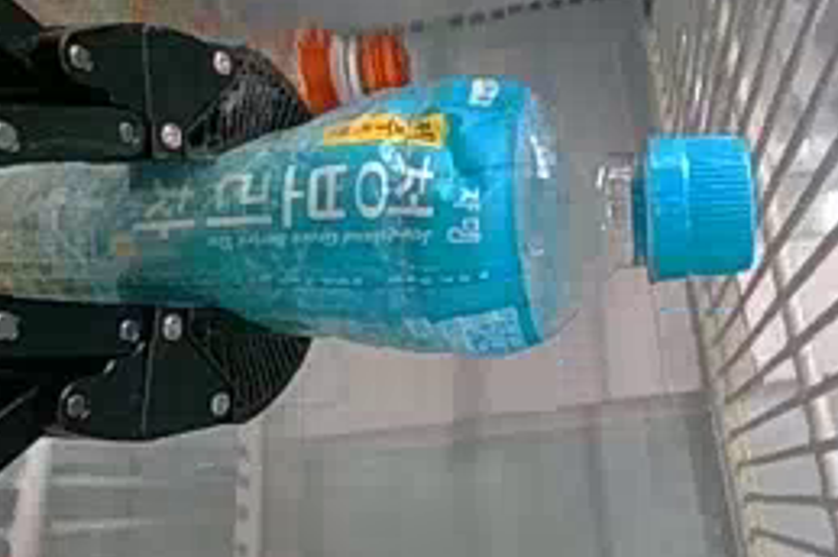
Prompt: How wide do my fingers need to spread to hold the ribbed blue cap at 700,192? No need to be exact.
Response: about 0.02 m

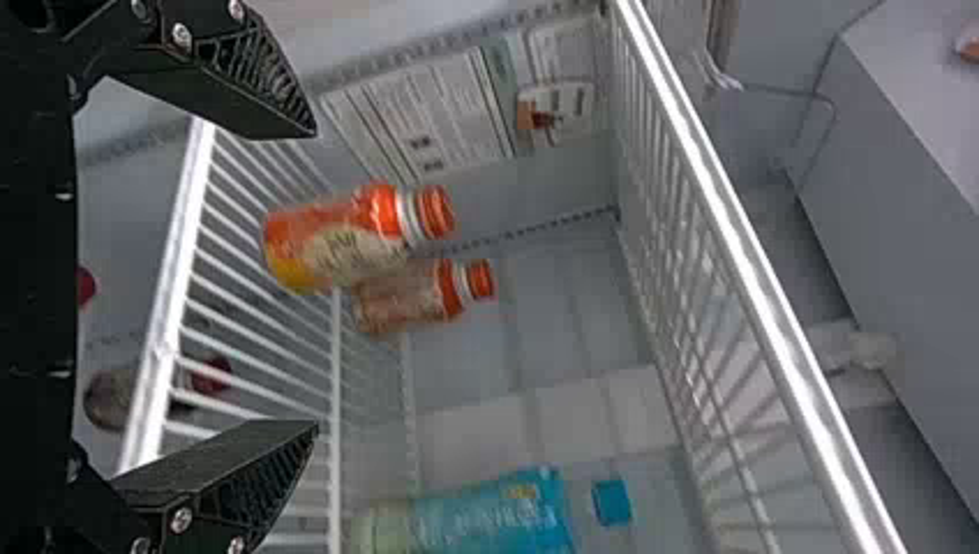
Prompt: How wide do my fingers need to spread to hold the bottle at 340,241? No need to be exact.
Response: about 0.06 m

